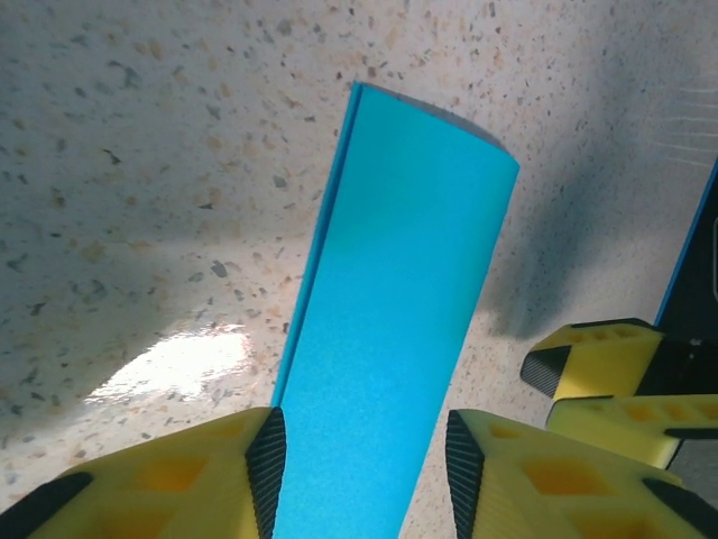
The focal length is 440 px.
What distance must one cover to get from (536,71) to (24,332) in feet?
0.623

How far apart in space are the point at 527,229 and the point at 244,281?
0.154 m

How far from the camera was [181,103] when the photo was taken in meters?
0.089

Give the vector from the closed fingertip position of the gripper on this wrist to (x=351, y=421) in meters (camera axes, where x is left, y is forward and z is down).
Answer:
(0.004, 0.067, 0.022)

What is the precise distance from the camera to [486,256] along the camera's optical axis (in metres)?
0.190

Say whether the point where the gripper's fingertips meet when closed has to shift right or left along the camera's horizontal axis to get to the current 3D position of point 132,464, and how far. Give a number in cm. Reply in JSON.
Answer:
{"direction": "left", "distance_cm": 3.6}

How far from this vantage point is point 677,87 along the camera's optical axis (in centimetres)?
30.8

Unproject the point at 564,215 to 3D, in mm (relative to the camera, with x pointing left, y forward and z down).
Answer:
(-114, 241, -30)

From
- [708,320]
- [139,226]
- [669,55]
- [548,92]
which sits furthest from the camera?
[708,320]

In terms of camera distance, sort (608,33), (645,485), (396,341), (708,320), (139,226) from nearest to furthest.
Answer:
(645,485) < (139,226) < (396,341) < (608,33) < (708,320)

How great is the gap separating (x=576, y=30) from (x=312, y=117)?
146 mm

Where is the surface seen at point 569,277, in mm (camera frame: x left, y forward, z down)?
(-134, 277, 6)

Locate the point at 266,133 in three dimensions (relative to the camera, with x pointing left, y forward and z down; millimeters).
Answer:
(22, 104, -32)

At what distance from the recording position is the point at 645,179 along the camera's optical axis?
12.79 inches

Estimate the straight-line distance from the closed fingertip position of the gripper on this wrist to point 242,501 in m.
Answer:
0.033

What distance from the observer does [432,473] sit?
0.751 ft

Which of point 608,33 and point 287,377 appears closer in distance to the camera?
point 287,377

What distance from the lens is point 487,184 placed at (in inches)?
6.70

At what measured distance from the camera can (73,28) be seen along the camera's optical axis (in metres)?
0.074

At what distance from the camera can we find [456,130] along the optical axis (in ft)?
0.488

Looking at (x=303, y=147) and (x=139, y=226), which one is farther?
(x=303, y=147)

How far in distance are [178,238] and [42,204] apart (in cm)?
2.6

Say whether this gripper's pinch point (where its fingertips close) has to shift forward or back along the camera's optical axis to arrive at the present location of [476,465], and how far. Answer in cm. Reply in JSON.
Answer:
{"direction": "back", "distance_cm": 2.2}

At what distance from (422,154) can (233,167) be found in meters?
0.065

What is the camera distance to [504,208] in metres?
0.188

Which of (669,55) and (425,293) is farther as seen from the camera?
(669,55)

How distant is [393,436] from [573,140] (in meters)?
0.169
